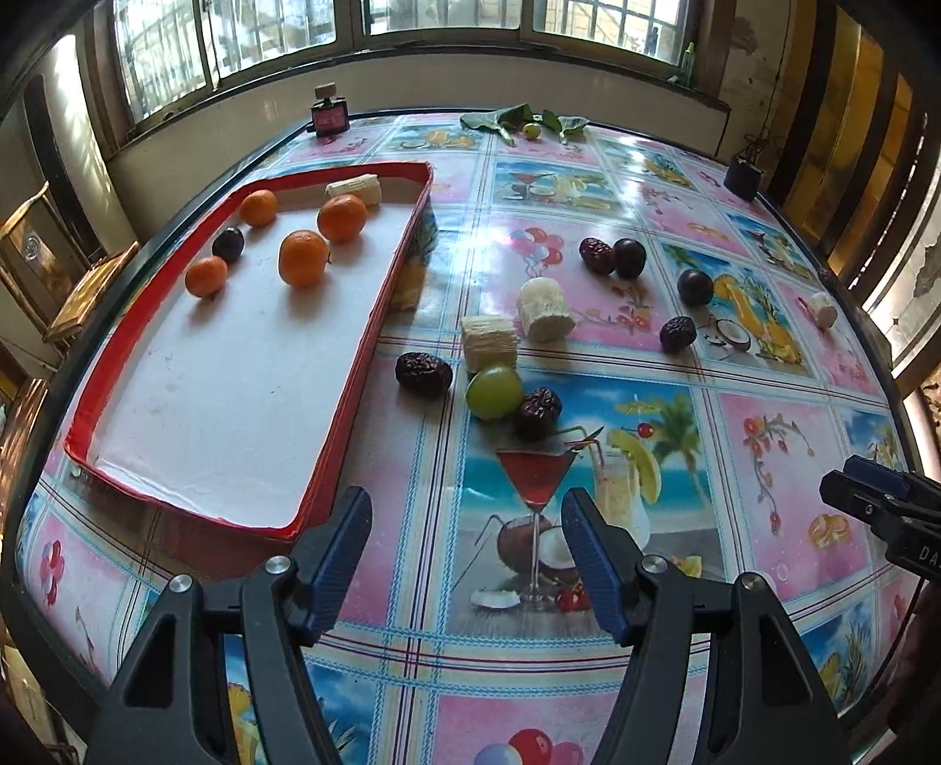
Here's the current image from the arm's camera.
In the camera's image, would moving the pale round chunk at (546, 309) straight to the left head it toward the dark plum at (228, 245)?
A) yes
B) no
A)
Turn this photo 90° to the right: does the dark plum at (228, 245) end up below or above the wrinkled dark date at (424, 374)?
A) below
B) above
B)
